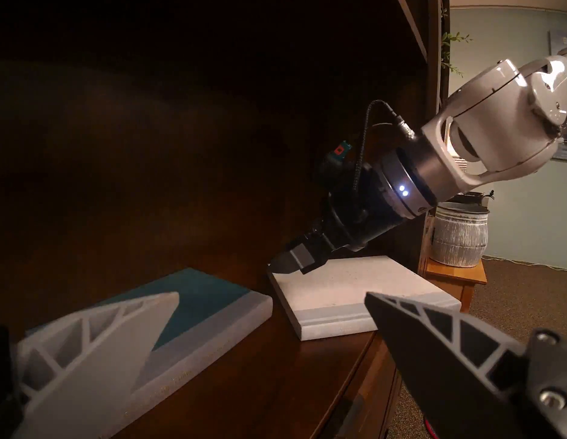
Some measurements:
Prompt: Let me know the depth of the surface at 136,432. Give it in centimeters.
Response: about 21 centimeters

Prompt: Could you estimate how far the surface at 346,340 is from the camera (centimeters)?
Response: about 35 centimeters

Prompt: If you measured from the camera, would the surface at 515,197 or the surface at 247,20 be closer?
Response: the surface at 247,20

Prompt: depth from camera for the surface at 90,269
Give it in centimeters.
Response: about 32 centimeters

